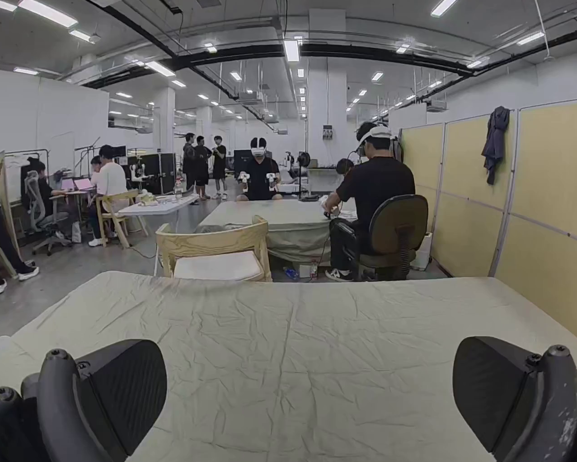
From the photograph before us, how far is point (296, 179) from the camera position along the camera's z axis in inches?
265.47

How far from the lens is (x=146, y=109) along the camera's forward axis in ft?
23.440

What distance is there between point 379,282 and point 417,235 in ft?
1.957

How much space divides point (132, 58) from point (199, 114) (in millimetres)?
2919

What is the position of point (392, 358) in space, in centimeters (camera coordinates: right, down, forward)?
(27.5, 35.4, 60.8)

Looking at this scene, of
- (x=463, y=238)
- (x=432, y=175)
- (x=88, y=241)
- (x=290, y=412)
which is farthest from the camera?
(x=88, y=241)

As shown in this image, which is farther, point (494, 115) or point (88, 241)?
point (88, 241)

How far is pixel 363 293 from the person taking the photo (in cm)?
96.3

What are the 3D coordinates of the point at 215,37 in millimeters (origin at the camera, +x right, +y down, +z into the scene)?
(-2120, -5138, 5456)

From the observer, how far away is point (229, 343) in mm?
713

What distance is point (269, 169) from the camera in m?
3.203

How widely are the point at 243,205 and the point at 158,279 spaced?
1.750m

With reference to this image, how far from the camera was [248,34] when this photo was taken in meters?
5.335

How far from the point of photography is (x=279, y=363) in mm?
631

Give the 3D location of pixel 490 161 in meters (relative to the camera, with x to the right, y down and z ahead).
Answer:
(1.323, -0.446, 1.293)

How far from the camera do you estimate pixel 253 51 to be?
16.875 ft

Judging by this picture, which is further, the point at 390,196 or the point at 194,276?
the point at 390,196

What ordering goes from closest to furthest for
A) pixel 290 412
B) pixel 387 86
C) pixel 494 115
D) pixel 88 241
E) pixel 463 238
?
pixel 290 412, pixel 494 115, pixel 463 238, pixel 88 241, pixel 387 86

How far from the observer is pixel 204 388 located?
1.775 feet

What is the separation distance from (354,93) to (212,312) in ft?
26.351

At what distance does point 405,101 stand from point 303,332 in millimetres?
8854

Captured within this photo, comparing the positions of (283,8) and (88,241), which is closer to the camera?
(88,241)

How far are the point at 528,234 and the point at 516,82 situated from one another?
8192 mm
